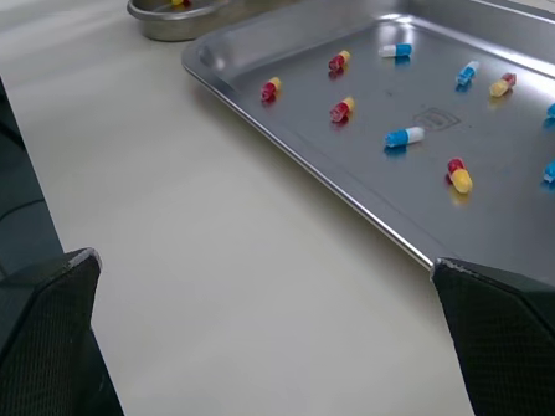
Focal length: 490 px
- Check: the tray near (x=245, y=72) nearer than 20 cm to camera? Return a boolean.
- false
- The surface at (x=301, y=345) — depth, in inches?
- 6.8 in
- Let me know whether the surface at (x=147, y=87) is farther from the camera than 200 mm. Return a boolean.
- true
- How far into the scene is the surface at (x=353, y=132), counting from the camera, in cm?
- 27.9 cm
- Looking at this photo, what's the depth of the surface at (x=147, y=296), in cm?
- 19.4 cm
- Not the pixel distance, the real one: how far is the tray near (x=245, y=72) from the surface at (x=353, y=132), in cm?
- 11.0 cm
